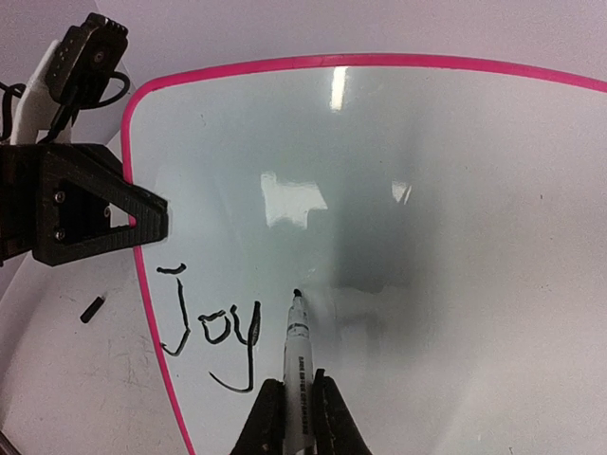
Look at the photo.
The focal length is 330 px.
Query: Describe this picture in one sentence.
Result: A gripper holds a marker against a whiteboard with a pink border, where the word "Joy" is handwritten in black, while another black robot gripper is at the left.
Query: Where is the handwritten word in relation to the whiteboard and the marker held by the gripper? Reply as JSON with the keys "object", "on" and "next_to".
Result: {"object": "handwritten word", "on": "whiteboard", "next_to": "marker"}
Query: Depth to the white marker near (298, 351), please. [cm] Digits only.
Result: 10.7
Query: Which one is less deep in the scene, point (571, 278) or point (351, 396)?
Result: point (571, 278)
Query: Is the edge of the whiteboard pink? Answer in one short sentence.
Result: Yes, the whiteboard has a pink edge.
